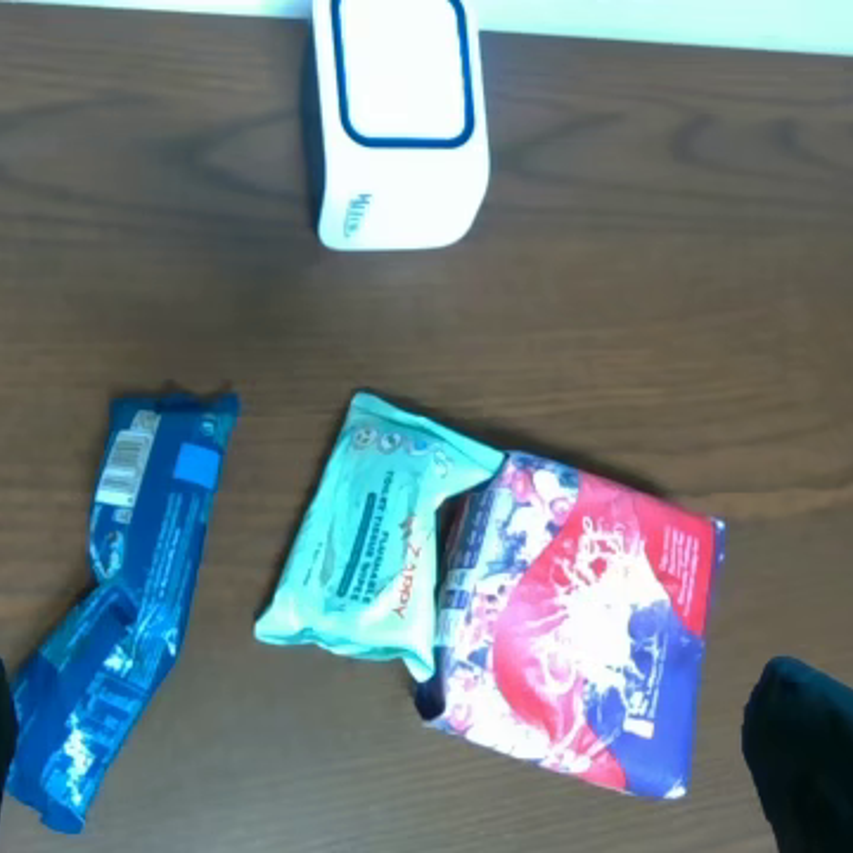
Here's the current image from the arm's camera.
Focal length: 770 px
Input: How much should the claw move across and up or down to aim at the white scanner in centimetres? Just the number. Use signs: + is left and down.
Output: -1.4, -1.9
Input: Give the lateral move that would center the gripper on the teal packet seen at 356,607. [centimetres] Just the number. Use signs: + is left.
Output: +0.9
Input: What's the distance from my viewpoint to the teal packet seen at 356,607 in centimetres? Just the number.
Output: 34.0
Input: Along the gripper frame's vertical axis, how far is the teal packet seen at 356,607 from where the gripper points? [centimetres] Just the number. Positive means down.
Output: +14.9
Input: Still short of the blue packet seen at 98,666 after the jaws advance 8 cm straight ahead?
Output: yes
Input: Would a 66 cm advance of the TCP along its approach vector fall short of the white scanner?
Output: no
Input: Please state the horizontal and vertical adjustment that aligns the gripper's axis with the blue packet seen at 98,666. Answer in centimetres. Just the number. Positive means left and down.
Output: +11.1, +15.0
